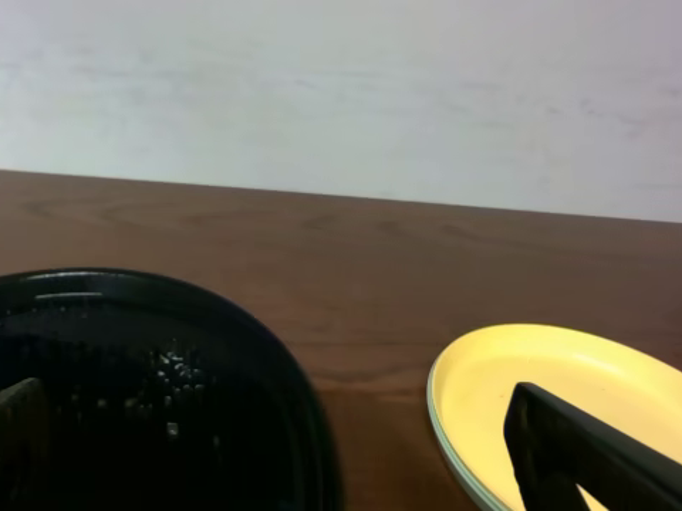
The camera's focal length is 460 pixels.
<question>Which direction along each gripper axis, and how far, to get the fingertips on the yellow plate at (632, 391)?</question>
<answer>Right: 251 millimetres, down: 149 millimetres and forward: 181 millimetres.</answer>
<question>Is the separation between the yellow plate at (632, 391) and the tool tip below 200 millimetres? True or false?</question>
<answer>False.</answer>
